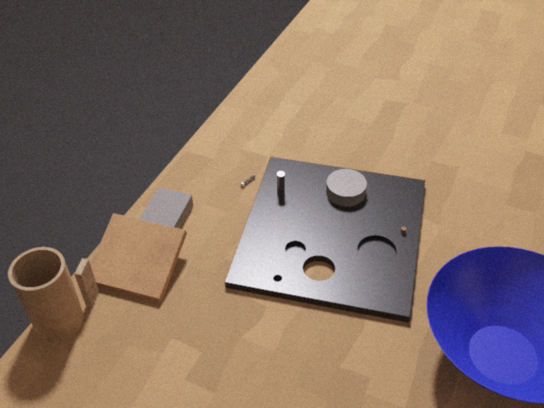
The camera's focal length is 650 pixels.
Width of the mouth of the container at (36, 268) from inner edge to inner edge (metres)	0.047
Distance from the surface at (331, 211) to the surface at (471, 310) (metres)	0.206
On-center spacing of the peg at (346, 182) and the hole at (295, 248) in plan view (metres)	0.113
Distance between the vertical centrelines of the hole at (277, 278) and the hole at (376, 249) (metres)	0.122
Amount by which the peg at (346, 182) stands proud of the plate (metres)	0.017
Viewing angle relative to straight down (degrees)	44
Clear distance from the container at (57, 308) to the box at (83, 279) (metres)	0.005
